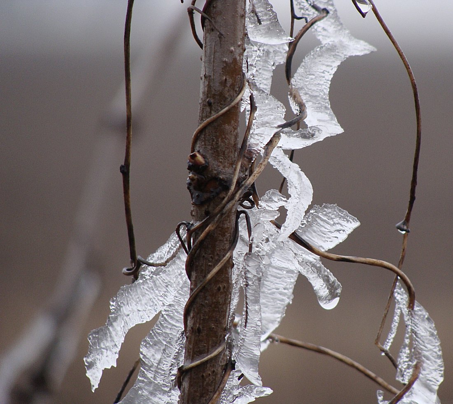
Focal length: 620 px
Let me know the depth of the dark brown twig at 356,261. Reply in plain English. The dark brown twig at 356,261 sits 14.0 centimeters from the camera.
